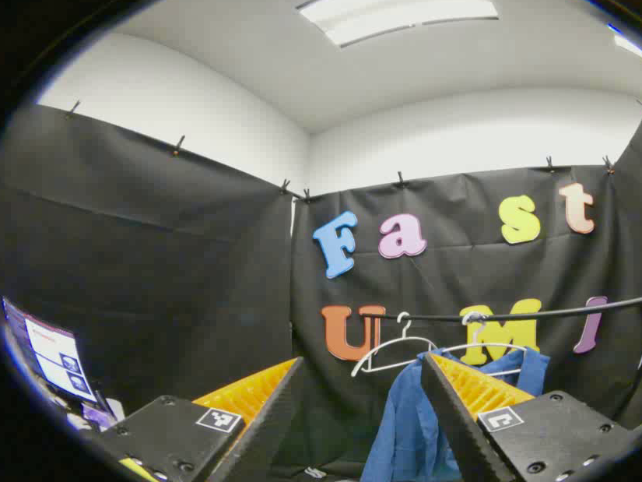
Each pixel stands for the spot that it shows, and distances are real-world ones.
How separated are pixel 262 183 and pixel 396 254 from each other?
0.783 meters

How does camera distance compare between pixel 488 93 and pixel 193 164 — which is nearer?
pixel 193 164

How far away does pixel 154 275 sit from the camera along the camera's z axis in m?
0.695

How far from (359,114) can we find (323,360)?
2736mm

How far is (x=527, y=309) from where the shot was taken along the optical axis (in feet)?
2.214

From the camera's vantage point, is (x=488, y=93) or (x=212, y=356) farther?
(x=488, y=93)

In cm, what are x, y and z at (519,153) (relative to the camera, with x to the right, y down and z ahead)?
(155.7, -85.5, 141.8)

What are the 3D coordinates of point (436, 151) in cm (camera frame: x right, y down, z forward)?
(95.1, -88.6, 182.4)

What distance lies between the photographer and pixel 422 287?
93.2cm

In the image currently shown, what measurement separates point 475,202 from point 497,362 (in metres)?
0.833

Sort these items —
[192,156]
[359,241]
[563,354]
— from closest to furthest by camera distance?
[563,354]
[192,156]
[359,241]

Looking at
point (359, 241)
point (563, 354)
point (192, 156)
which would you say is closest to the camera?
point (563, 354)

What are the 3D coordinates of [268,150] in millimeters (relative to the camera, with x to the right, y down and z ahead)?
(-533, -983, 2237)

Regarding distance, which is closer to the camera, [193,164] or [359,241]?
[193,164]

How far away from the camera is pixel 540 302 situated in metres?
0.654

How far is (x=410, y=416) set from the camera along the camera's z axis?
394mm

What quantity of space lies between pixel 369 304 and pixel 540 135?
2.186 meters

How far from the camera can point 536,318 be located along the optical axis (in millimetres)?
316

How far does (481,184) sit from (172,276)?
1387 millimetres

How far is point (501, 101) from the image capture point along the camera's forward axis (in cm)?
164.4

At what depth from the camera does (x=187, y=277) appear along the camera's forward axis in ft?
2.618

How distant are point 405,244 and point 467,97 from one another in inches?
88.15

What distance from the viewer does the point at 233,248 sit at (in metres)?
1.001
